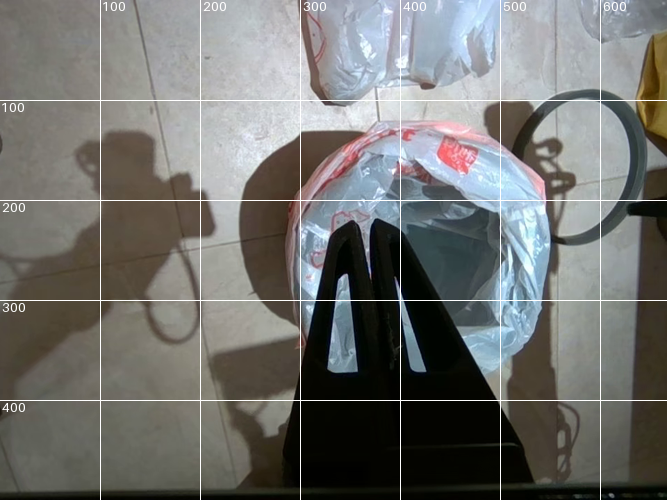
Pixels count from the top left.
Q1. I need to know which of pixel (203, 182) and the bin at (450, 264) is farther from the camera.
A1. pixel (203, 182)

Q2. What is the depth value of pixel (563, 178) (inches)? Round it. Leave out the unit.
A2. 29

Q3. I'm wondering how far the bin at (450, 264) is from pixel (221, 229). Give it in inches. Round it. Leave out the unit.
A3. 13

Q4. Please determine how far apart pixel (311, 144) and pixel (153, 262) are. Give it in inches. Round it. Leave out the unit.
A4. 11

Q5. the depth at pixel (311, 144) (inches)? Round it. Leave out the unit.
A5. 26

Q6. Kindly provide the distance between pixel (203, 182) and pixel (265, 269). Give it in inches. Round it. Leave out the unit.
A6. 6

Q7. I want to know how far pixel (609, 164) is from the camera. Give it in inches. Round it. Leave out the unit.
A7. 30

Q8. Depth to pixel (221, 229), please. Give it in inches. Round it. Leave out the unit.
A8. 26

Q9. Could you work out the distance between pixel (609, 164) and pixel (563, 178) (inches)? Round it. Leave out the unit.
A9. 3

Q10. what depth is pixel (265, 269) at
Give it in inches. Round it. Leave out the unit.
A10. 27

